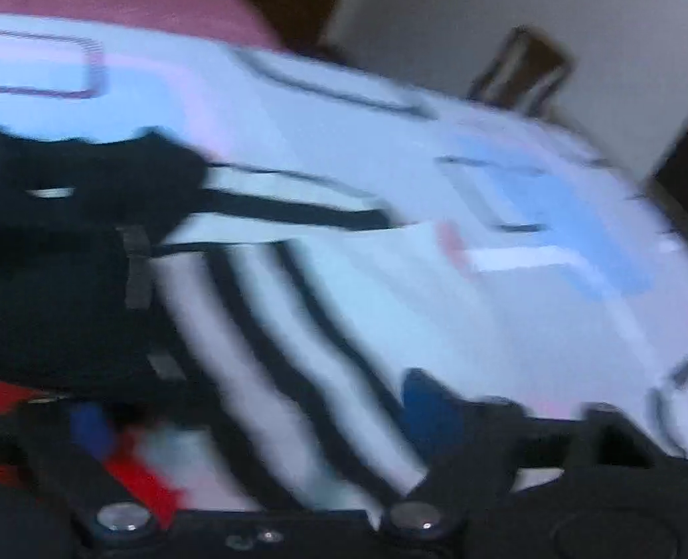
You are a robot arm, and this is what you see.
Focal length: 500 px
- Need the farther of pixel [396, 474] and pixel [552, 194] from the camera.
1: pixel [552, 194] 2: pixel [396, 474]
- 1
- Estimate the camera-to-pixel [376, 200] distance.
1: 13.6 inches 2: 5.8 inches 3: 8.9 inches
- 1
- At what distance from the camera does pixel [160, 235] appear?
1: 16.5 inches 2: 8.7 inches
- 2
